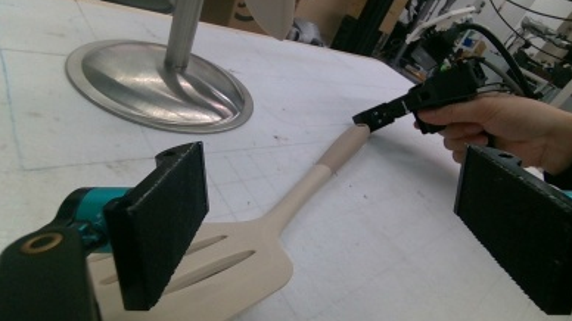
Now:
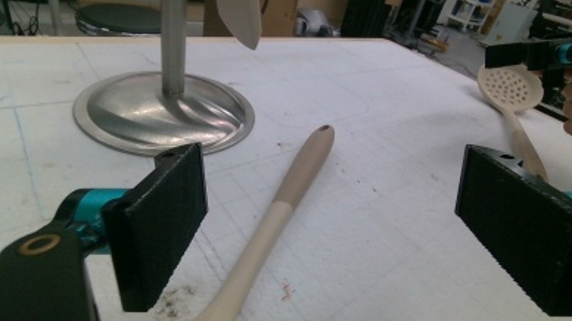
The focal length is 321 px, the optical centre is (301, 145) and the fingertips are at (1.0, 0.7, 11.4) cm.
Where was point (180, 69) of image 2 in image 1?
[188, 46]
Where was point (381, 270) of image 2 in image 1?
[368, 273]
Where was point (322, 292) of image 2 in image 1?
[311, 287]
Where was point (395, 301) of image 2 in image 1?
[381, 305]
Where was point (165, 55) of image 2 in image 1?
[175, 29]
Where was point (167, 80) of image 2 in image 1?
[172, 53]
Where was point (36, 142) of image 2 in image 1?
[21, 88]
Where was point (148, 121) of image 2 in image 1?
[145, 91]
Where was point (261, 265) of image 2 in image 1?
[253, 252]
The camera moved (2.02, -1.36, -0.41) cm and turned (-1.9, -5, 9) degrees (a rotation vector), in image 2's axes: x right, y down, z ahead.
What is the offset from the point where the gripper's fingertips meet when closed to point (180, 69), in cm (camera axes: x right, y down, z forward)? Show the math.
Same point in image 1: (188, 46)
Lens distortion: small
Without the rotation = (188, 46) rotated by (1.9, 5, -9) degrees = (203, 54)
Parallax in x = 203 - 180 = 23 px
Pixels from centre = 203 - 301 = -98 px
Depth = (focal length * move right - pixels from centre * move ahead) / parallax = (321 * 2.02 - (-98) * (-0.41)) / 23 = (648.42 - 40.18) / 23 = 608.24 / 23 = 26.4 cm
Right of the camera = (x - centre x) * depth / focal length = (180 - 301) * 26.4 / 321 = -10.0 cm
Down from the camera = (y - centre y) * depth / focal length = (69 - 145) * 26.4 / 321 = -6.3 cm
From the fingertips = (right, down, depth) - fingertips = (-10.0, -6.3, 26.4) - (1.0, 0.7, 11.4) = (-11.0, -7.0, 15.0) cm
Would the fingertips close on that exact spot? no
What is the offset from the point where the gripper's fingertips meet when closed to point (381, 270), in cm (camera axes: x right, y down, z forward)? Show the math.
Same point in image 1: (368, 273)
Lens distortion: small
Without the rotation = (368, 273) rotated by (1.9, 5, -9) degrees = (416, 250)
Parallax in x = 416 - 381 = 35 px
Pixels from centre = 416 - 301 = 115 px
Depth = (focal length * move right - pixels from centre * move ahead) / parallax = (321 * 2.02 - 115 * (-0.41)) / 35 = (648.42 - (-47.15)) / 35 = 695.57 / 35 = 19.9 cm
Right of the camera = (x - centre x) * depth / focal length = (381 - 301) * 19.9 / 321 = 5.0 cm
Down from the camera = (y - centre y) * depth / focal length = (270 - 145) * 19.9 / 321 = 7.7 cm
From the fingertips = (right, down, depth) - fingertips = (5.0, 7.7, 19.9) - (1.0, 0.7, 11.4) = (4.0, 7.0, 8.5) cm
Would the fingertips close on that exact spot? no
